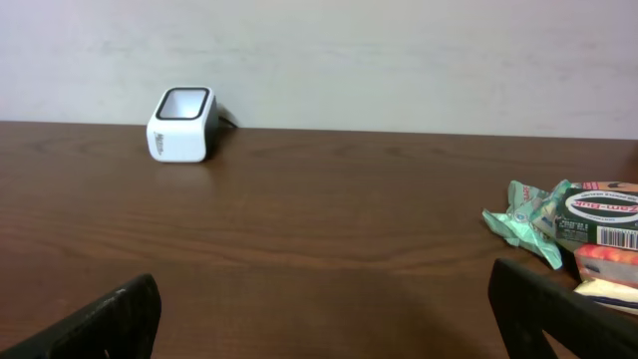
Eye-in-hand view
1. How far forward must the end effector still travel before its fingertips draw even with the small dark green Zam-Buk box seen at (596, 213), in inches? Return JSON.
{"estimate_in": 7.2}
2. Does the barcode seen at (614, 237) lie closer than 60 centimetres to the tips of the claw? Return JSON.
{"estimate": true}
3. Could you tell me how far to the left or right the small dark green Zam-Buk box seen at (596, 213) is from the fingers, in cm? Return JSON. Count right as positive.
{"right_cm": 25.4}
